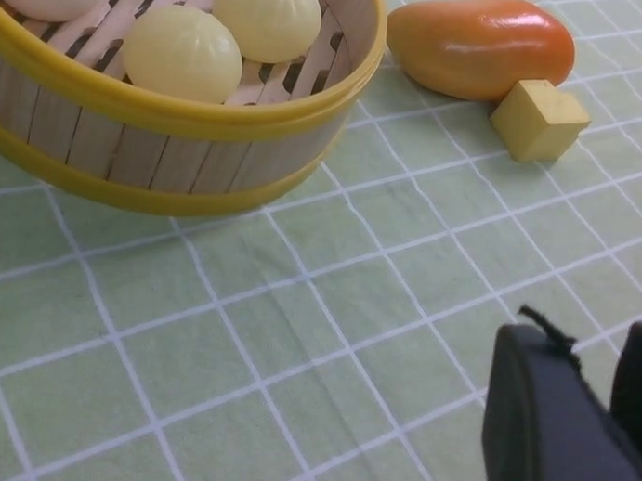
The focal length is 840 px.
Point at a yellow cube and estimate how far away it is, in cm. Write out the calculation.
Pixel: (538, 118)
Edge pixels: (505, 96), (569, 148)
Span in the image = sqrt((569 - 505)**2 + (148 - 96)**2) = 82 px
Physical span ~ 5.0 cm
Depth = focal length * physical span / span in the image = 840 * 5.0 / 82 = 51.2 cm
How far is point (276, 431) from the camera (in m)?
0.330
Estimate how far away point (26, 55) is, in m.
0.327
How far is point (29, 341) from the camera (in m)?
0.318
